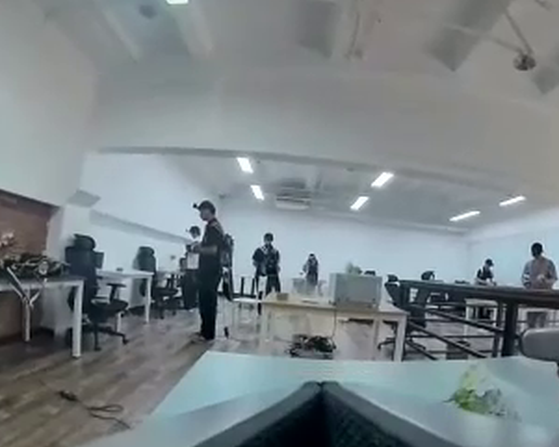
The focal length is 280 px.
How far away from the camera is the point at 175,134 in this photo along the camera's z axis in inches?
111.95

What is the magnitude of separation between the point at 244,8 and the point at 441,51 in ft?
7.174

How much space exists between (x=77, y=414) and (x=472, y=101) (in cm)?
460.6

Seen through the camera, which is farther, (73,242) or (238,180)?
(238,180)

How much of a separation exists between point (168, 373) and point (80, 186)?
6.983 ft

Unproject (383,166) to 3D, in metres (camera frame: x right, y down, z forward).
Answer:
(1.025, -0.592, 2.657)

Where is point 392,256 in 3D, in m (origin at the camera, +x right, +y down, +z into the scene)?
(2.153, 0.622, 5.014)

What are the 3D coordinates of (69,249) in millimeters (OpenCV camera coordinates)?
(-2225, 231, 2648)

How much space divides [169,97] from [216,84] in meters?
0.529

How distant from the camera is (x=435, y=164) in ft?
8.645

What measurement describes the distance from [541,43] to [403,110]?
186.1 centimetres

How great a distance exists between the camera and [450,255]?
492.4cm

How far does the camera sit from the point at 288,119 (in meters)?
2.793

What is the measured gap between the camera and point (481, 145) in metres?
2.653

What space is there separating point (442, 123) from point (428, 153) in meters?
0.449

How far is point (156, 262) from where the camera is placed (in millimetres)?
5202

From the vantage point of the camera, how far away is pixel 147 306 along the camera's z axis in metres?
3.937

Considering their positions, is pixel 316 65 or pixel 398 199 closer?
pixel 316 65

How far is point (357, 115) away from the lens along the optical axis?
276.3cm

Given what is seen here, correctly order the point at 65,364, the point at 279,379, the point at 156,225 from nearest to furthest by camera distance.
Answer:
the point at 279,379
the point at 65,364
the point at 156,225

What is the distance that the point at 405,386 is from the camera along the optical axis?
0.580m

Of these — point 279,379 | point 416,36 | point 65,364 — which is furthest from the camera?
point 416,36
